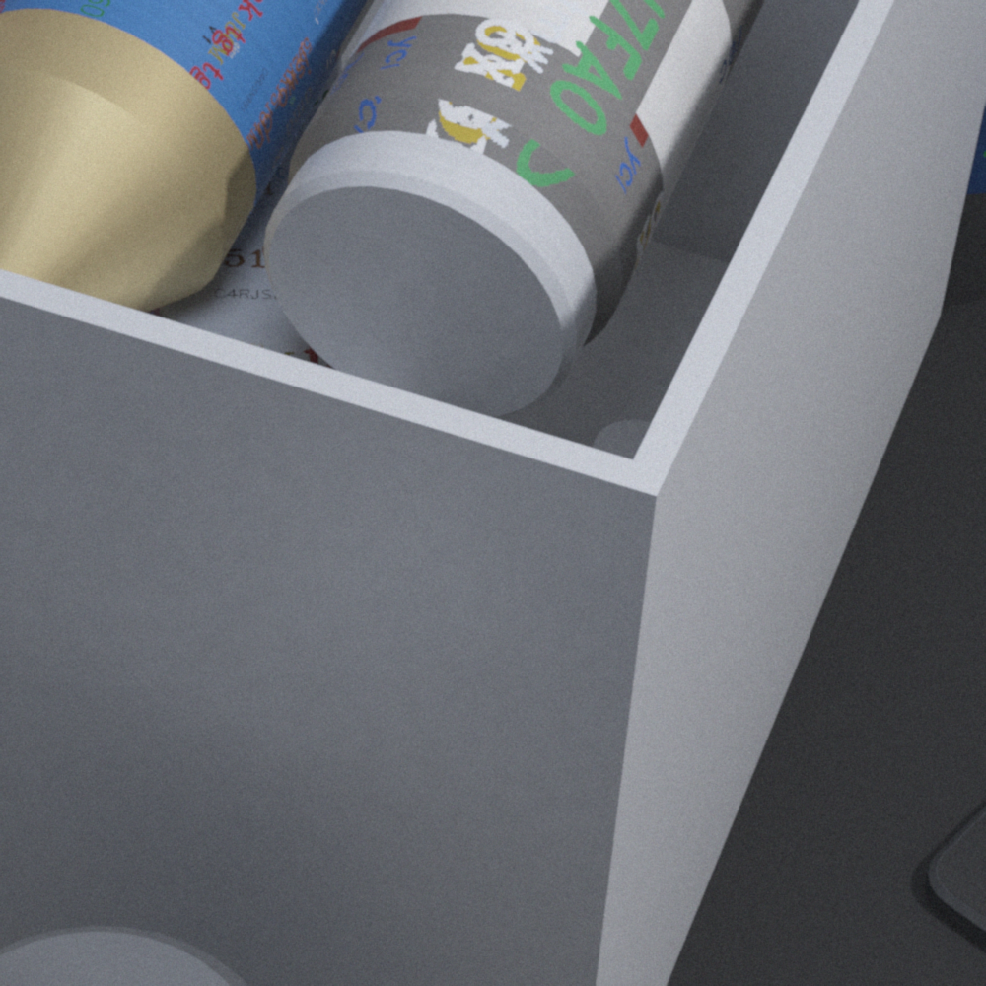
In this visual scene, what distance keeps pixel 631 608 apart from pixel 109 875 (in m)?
0.157

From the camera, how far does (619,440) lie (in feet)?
2.423

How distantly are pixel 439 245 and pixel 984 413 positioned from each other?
0.280 m

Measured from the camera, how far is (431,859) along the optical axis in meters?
0.529

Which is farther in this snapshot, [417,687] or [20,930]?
[20,930]

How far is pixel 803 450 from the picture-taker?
23.51 inches

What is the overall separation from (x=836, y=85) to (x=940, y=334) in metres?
0.288

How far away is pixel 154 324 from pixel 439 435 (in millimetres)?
50

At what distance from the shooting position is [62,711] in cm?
53.9

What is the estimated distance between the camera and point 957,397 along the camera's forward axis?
0.777m

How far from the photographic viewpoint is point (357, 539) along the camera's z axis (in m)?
0.475

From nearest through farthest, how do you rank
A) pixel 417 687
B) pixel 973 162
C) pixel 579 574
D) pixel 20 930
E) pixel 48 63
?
pixel 579 574 → pixel 417 687 → pixel 48 63 → pixel 20 930 → pixel 973 162

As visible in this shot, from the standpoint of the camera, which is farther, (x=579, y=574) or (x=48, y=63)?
(x=48, y=63)

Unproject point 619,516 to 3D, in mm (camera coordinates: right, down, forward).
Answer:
(19, 4, 449)

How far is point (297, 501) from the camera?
18.67 inches

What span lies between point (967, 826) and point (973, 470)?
0.122 meters

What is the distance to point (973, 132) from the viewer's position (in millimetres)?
739

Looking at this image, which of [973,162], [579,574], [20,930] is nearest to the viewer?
[579,574]

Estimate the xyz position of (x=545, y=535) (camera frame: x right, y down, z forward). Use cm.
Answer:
(0.8, 0.7, 45.8)

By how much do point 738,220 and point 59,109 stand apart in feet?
0.921

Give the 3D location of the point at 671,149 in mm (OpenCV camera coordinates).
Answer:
(34, -66, 564)

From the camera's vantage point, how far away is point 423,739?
50.5cm

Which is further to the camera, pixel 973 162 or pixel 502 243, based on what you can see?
pixel 973 162
